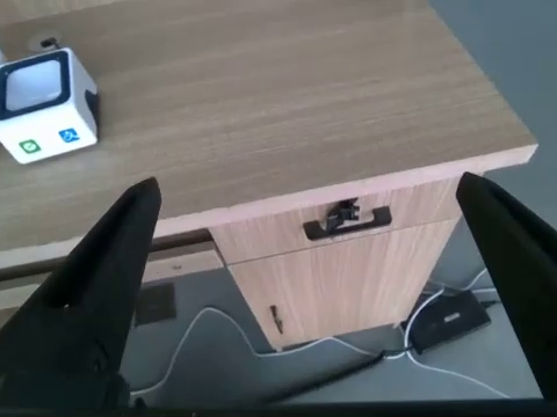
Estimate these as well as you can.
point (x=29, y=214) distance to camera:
410 millimeters.
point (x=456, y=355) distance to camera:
993 millimeters.
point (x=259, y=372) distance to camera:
991 millimeters.
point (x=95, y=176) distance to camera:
430 millimeters.
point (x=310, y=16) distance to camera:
563 millimeters.
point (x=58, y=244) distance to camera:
390 millimeters.
